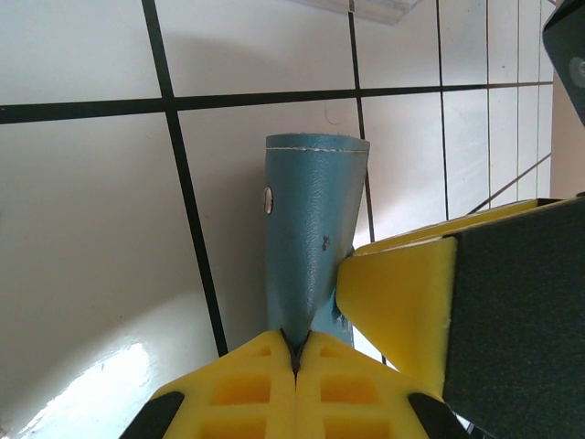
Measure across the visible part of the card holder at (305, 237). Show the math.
Physical span: about 4.5 cm
Edge pixels: (309, 330), (318, 133)
Span in pixels = sqrt((318 - 309)^2 + (330 - 133)^2) = 197 px
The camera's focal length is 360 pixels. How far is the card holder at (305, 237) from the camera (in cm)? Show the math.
Depth = focal length * physical span / span in pixels = 360 * 4.5 / 197 = 8.2 cm
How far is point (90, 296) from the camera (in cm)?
9.4
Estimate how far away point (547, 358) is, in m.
0.068
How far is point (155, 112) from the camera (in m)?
0.104
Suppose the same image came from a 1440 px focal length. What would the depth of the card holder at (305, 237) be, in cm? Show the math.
Depth = focal length * physical span / span in pixels = 1440 * 4.5 / 197 = 32.9 cm
